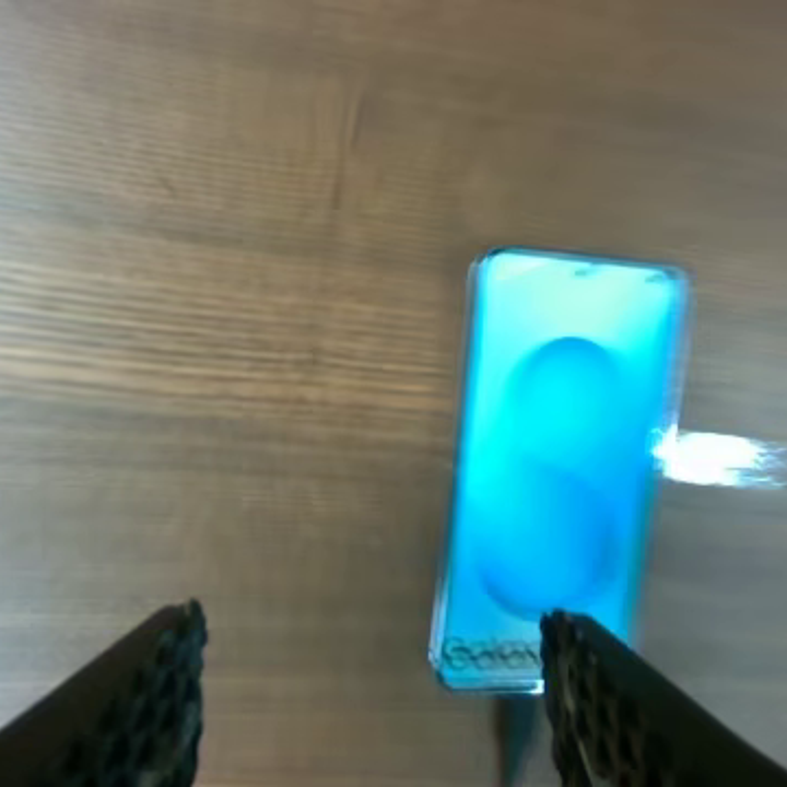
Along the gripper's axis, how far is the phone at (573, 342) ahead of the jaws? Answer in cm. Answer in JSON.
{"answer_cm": 13.9}
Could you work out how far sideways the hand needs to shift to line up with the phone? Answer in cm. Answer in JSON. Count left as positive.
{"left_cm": -6.1}
